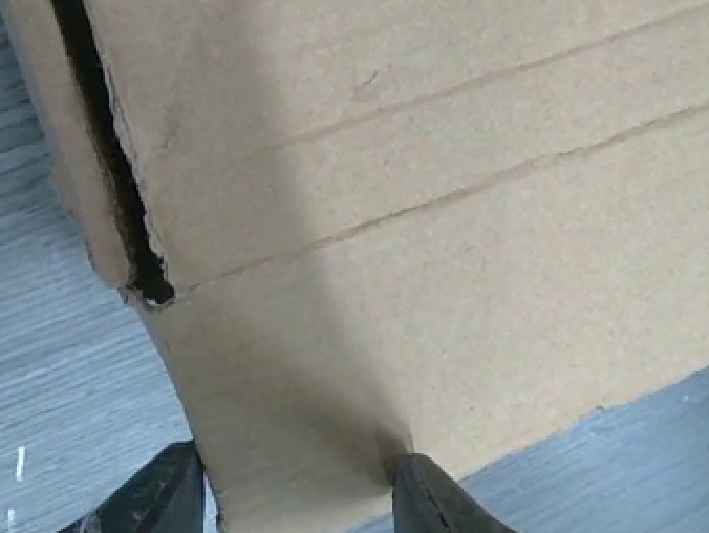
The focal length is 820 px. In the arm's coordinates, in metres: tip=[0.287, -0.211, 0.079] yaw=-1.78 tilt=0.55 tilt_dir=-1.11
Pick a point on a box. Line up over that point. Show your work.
Box: at (512, 124)
Going straight down, the gripper lands at: (290, 451)
Error right in the picture ≈ 0.036 m
Error up in the picture ≈ 0.057 m
Picture right, in the arm's axes = (cos(yaw), sin(yaw)) = (cos(-1.78), sin(-1.78)) = (-0.208, -0.978)
Picture up, in the arm's axes = (-sin(yaw), cos(yaw)) = (0.978, -0.208)
Move = error right × picture right + error up × picture up = 0.036 × (-0.208, -0.978) + 0.057 × (0.978, -0.208) = (0.048, -0.047) m
Target = tip + move = (0.287, -0.211) + (0.048, -0.047) = (0.335, -0.258) m
Length of the move = √(0.048² + (-0.047)²) = 0.067 m
Lined up to begin with (within 0.02 m)? 0.067 ≥ 0.02, so no
